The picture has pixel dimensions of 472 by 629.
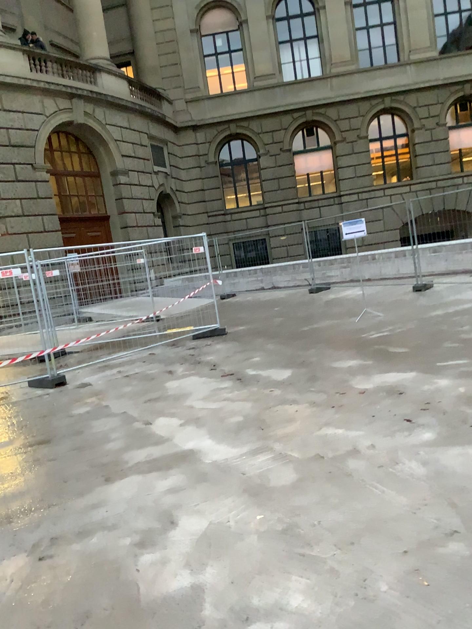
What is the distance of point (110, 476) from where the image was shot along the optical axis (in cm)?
370

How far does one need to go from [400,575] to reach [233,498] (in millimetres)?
1163

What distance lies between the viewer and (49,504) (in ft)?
11.2

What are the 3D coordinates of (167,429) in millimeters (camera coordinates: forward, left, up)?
(4590, 596, -1077)

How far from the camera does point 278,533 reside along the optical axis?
263cm

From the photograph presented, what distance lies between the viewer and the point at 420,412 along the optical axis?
4.00 metres

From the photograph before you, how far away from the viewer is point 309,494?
300 cm

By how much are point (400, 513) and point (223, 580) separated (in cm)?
95

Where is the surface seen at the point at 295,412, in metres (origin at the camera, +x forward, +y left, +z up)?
(4.53, -0.52, -0.91)

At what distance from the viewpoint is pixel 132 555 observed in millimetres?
2609

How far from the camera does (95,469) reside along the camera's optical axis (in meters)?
3.89

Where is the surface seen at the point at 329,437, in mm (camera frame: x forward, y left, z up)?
(3828, -693, -952)

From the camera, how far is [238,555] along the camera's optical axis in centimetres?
248

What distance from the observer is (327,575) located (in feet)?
7.30
